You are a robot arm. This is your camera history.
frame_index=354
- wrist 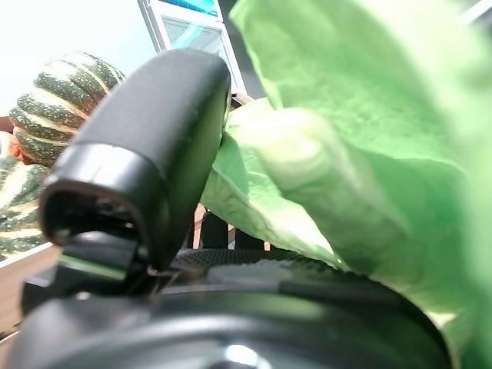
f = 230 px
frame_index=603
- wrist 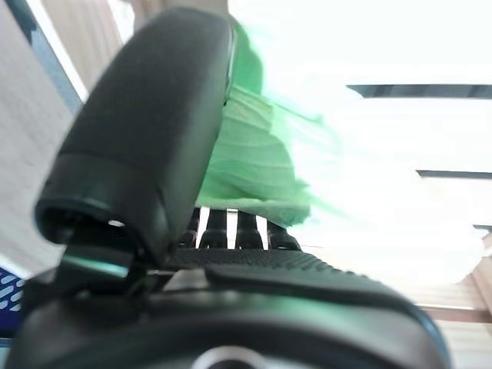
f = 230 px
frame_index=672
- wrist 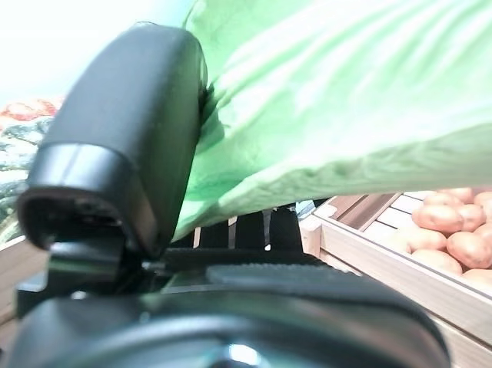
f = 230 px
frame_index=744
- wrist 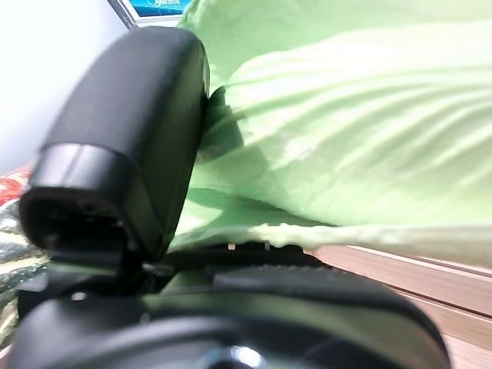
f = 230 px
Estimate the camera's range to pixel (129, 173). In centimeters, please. 4.7 cm.
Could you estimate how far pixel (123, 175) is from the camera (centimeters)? 4.6 cm.
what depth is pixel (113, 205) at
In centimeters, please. 4.4 cm.
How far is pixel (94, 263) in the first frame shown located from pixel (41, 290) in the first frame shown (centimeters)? 1.4 cm.
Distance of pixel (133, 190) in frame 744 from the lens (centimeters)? 4.7 cm.
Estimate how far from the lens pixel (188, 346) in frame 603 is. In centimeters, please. 4.3 cm.
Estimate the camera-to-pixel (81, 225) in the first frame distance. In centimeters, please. 5.3 cm.
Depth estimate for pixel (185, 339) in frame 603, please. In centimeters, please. 4.3 cm.
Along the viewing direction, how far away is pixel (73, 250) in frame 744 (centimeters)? 5.1 cm.
